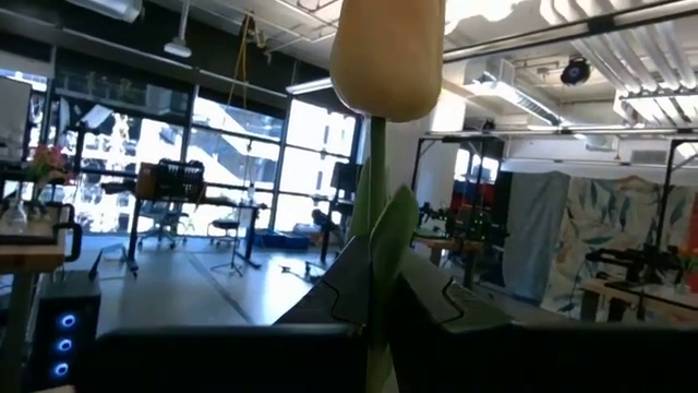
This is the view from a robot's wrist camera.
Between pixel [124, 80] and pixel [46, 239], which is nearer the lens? Pixel [46, 239].
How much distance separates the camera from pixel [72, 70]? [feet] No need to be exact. 13 ft.
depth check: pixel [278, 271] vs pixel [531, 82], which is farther Pixel [531, 82].
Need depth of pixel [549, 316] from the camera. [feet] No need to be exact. 13 ft.
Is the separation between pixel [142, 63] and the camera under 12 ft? No.
